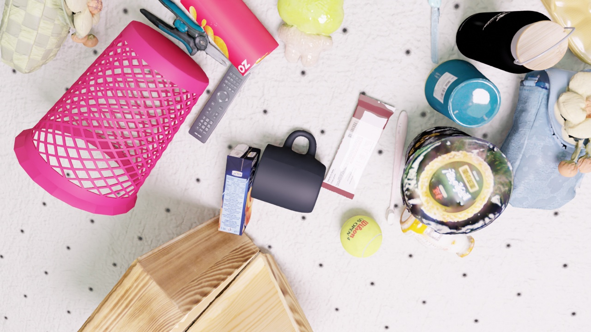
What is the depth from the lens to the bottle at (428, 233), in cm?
64.0
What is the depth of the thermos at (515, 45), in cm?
46.4
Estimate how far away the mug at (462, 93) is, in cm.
54.2
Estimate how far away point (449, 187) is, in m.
0.53
